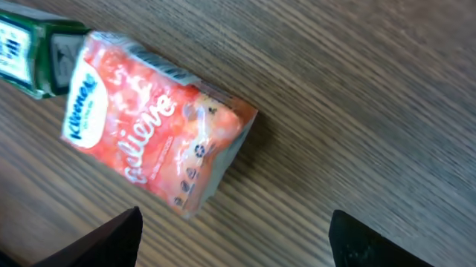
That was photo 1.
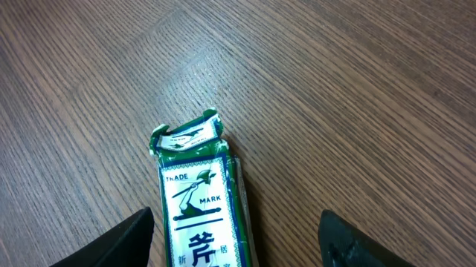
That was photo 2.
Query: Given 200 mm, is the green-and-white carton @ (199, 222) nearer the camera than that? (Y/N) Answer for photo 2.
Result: Y
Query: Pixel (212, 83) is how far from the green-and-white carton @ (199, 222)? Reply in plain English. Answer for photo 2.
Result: The estimated distance from pixel (212, 83) to the green-and-white carton @ (199, 222) is 71 mm.
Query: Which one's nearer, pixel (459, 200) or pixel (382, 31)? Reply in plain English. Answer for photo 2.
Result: Of pixel (459, 200) and pixel (382, 31), the shallower in depth is pixel (459, 200).
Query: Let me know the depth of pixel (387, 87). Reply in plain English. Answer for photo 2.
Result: Pixel (387, 87) has a depth from the camera of 116 mm.
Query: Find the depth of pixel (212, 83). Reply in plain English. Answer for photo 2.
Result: Pixel (212, 83) is at a depth of 129 mm.
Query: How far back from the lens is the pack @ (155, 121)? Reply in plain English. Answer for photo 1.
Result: The pack @ (155, 121) is at a depth of 91 mm.
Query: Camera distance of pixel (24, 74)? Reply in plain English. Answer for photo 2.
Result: Pixel (24, 74) appears at a camera distance of 148 mm.
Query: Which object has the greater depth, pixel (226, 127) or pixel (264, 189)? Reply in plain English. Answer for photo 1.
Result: Of pixel (226, 127) and pixel (264, 189), the one farther from the camera is pixel (264, 189).
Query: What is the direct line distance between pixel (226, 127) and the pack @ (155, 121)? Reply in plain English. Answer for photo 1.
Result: The estimated distance from the pack @ (155, 121) to pixel (226, 127) is 27 mm.
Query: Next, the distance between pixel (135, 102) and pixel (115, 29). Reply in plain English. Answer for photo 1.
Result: In the real scene, pixel (135, 102) and pixel (115, 29) are separated by 51 mm, point to point.
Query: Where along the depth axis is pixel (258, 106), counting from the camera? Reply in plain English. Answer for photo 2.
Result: Along the camera's viewing axis, pixel (258, 106) is 122 mm out.
